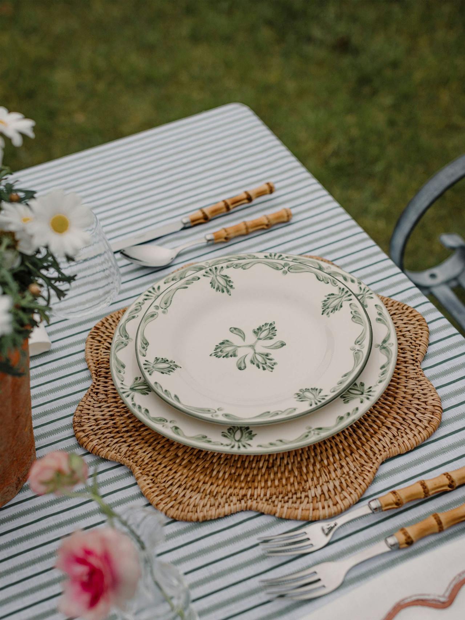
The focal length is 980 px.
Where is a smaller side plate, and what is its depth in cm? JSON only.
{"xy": [253, 340], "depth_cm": 94.7}
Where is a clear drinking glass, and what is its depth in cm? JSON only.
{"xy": [90, 278], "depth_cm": 101.3}
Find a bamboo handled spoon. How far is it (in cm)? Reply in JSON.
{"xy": [217, 236], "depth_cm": 111.6}
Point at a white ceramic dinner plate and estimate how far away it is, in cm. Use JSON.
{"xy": [253, 433], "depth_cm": 86.6}
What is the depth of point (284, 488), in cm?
85.5
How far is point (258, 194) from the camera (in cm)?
117.1
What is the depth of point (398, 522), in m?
0.839
